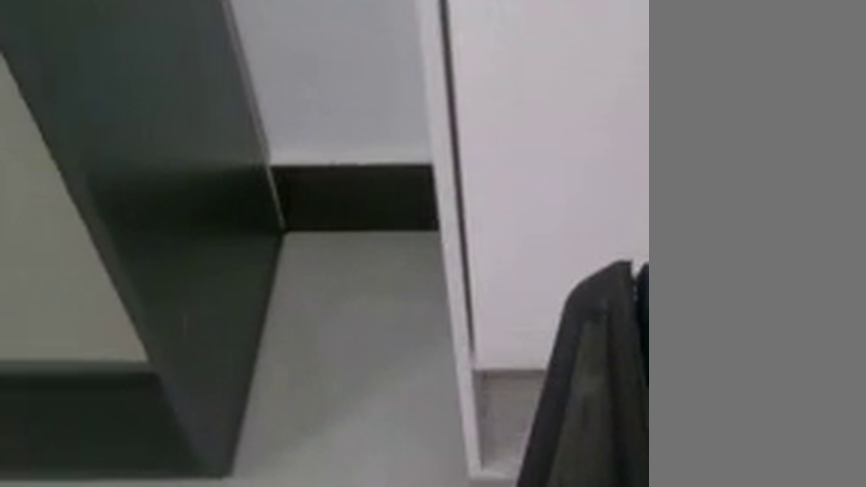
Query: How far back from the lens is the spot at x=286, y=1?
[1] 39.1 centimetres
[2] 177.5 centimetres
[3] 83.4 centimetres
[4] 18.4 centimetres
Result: [3] 83.4 centimetres
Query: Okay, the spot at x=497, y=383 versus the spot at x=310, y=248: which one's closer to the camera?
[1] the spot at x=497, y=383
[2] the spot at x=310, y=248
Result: [1] the spot at x=497, y=383
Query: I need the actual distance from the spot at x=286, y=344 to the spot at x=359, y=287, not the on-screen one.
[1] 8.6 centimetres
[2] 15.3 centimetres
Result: [1] 8.6 centimetres
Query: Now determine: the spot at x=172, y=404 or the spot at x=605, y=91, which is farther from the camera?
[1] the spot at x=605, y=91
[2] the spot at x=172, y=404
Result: [2] the spot at x=172, y=404
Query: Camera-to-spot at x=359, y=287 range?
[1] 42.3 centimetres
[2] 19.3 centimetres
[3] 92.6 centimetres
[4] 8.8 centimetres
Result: [3] 92.6 centimetres
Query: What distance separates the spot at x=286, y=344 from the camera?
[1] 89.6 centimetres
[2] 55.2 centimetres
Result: [1] 89.6 centimetres
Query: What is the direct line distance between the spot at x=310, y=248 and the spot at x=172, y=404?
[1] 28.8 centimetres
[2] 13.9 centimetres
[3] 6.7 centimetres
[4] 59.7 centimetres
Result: [1] 28.8 centimetres
